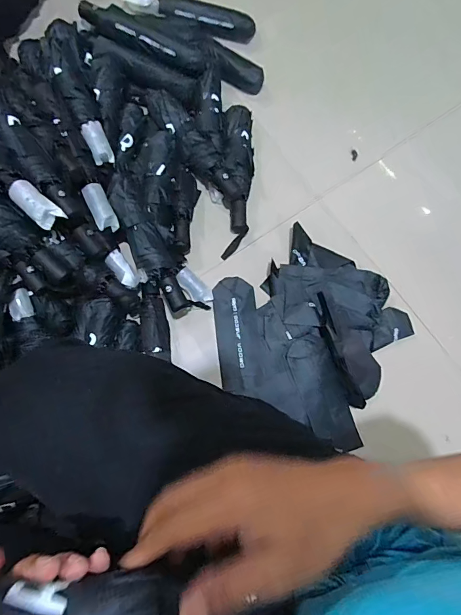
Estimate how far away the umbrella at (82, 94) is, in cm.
73.8
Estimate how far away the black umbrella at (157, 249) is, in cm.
68.9
